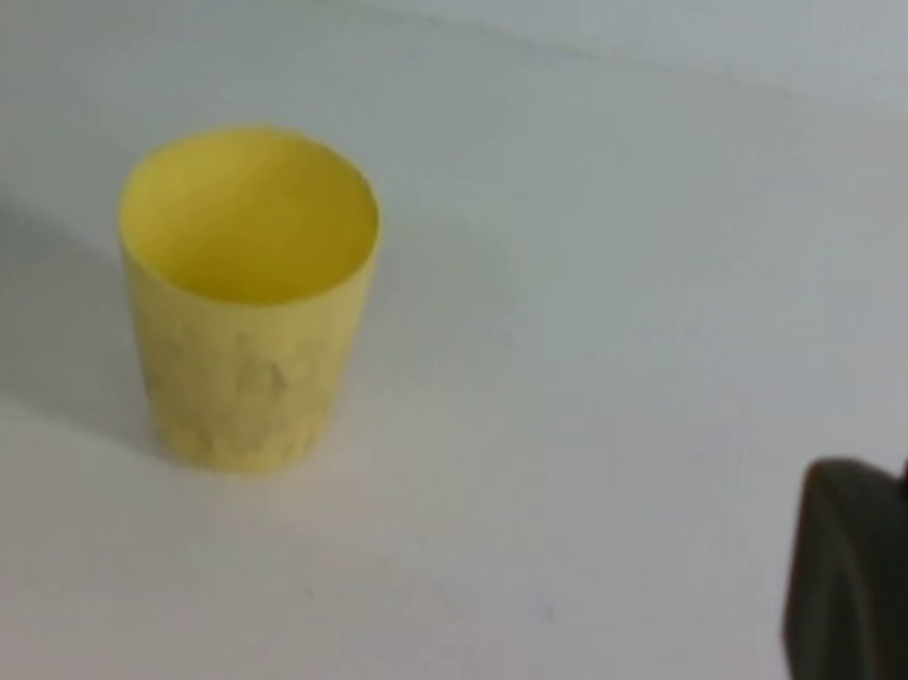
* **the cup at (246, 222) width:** 6.4 cm
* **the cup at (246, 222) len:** 10.5 cm
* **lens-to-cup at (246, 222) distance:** 41.4 cm
